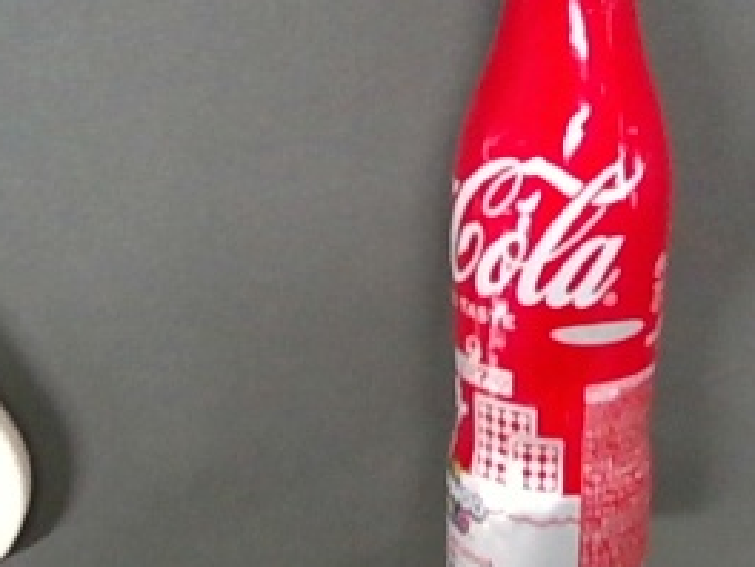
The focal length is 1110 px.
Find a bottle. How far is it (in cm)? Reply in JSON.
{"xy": [561, 184], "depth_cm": 23.7}
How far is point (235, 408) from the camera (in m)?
0.306
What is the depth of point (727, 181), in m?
0.293
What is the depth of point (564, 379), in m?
0.247
